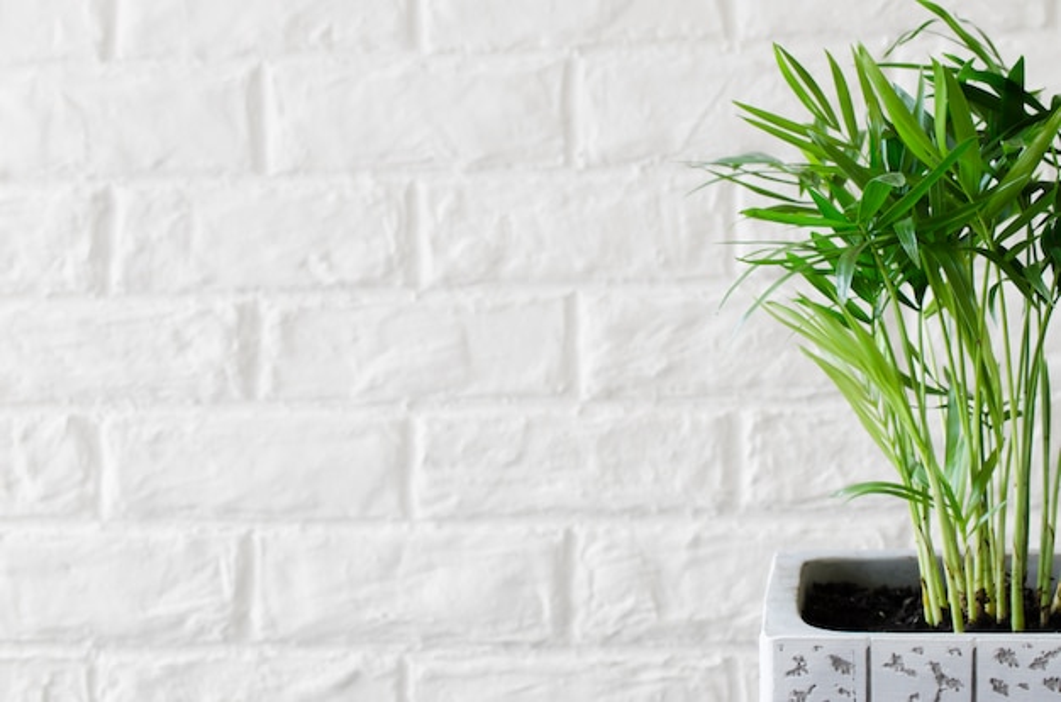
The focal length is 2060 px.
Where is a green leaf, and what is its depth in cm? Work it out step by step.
Pixel: (899, 111)
Edges: (858, 50), (934, 165)
Size in the image = √((934 − 858)² + (165 − 50)²) = 138 px
Actual size ≈ 6.5 cm
Depth = focal length × actual size / size in the image = 2060 × 6.5 / 138 = 97.0 cm
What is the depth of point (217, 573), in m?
1.370
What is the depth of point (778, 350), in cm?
132.9
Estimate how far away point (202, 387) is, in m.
1.367
